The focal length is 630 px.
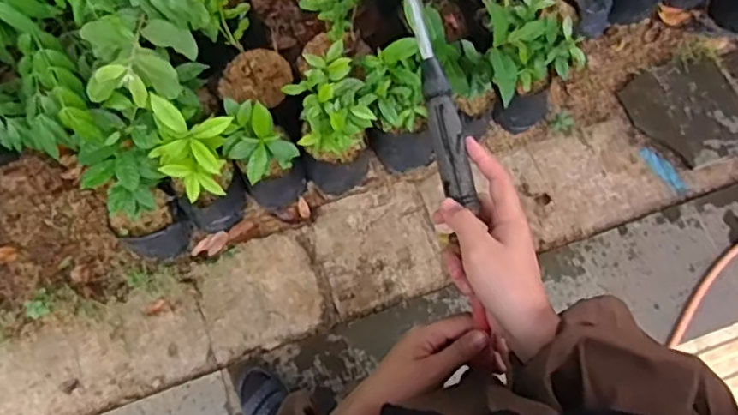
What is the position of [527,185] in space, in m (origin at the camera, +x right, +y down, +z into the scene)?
(0.427, -0.059, 1.694)

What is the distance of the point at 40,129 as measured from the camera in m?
1.304

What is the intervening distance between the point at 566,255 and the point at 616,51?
683 millimetres

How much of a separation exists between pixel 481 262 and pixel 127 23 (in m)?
0.975

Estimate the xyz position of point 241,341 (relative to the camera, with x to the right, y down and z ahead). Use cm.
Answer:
(-30.7, 32.4, 152.0)

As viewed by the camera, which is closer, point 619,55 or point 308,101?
point 308,101

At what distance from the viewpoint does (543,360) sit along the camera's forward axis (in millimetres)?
416

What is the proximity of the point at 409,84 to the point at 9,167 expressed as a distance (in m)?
1.109

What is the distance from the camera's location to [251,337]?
1.523m

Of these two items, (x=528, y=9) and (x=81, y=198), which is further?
(x=81, y=198)

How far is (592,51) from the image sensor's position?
6.092ft

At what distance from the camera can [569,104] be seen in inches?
69.72

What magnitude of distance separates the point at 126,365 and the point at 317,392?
460mm

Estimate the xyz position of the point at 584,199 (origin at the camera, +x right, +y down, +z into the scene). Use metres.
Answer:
(0.577, -0.022, 1.688)

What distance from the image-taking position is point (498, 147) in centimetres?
172.0

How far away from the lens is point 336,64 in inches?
53.87

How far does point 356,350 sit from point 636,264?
2.463ft

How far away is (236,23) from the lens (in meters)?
1.450

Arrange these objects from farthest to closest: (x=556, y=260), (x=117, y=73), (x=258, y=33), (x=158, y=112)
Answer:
1. (x=258, y=33)
2. (x=556, y=260)
3. (x=158, y=112)
4. (x=117, y=73)

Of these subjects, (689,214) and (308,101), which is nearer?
(308,101)

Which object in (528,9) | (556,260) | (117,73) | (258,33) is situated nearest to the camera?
(117,73)

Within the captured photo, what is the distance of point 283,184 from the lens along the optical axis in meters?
1.626

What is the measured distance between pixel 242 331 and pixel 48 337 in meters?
0.465
